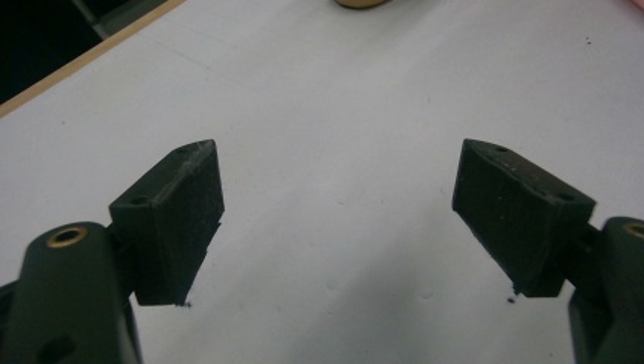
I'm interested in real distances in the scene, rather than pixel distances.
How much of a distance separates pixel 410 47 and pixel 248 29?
15.0 centimetres

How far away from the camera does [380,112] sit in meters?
0.184

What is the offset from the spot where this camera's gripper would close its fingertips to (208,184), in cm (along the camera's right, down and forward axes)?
(-3.9, 0.5, -0.9)

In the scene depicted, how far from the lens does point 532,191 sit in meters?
0.075

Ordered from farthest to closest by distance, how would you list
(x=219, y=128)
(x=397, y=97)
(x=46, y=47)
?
(x=46, y=47)
(x=219, y=128)
(x=397, y=97)

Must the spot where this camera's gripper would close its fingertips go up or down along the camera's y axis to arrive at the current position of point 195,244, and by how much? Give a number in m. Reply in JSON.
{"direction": "down", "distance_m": 0.021}

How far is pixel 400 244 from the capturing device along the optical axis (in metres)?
0.136

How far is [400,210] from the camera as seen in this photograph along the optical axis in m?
0.146

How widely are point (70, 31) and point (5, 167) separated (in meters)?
1.397

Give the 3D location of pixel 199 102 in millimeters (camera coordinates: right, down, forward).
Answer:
(-88, -58, 236)

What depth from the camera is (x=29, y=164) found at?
243mm

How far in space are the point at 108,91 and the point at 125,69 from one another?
0.107ft

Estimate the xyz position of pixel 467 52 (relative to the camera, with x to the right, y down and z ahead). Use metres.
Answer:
(0.086, -0.078, 0.196)

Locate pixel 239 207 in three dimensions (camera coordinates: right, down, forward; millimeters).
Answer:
(-43, 13, 169)

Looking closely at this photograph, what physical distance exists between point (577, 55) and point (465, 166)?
132mm

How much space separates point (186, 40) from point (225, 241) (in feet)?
0.765

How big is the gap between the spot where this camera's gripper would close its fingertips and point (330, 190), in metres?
0.054

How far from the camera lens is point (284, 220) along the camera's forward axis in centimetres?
15.8

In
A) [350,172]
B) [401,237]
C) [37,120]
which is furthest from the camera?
[37,120]

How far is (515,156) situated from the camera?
0.091m

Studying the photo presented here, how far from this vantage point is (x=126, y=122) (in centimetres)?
24.5

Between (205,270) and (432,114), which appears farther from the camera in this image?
(432,114)

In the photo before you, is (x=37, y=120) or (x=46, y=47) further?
(x=46, y=47)

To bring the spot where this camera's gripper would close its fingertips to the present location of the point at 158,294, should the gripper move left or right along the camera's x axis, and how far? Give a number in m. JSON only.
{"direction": "left", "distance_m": 0.043}

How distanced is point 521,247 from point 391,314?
0.058m

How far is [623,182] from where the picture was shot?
0.420 ft
